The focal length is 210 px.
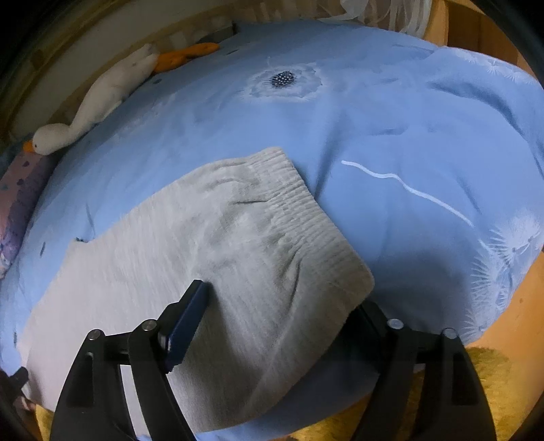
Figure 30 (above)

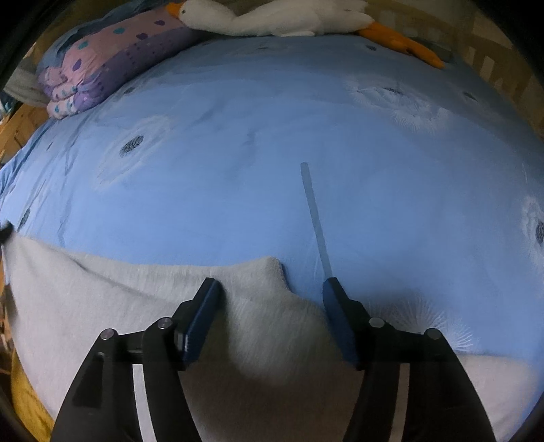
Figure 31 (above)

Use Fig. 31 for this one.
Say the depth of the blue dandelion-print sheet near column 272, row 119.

I'd estimate 193 millimetres.

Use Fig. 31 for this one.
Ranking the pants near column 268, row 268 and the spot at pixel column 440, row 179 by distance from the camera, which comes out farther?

The spot at pixel column 440, row 179.

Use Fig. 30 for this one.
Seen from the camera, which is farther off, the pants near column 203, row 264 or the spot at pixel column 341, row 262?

That's the pants near column 203, row 264.

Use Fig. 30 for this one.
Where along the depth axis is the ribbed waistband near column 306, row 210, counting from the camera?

Approximately 108 millimetres.

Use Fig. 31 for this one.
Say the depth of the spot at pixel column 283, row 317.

Approximately 101 millimetres.

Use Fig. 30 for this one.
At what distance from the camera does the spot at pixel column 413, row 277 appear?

The spot at pixel column 413, row 277 sits about 98 millimetres away.

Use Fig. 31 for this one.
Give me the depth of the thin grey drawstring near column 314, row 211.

That's 138 millimetres.

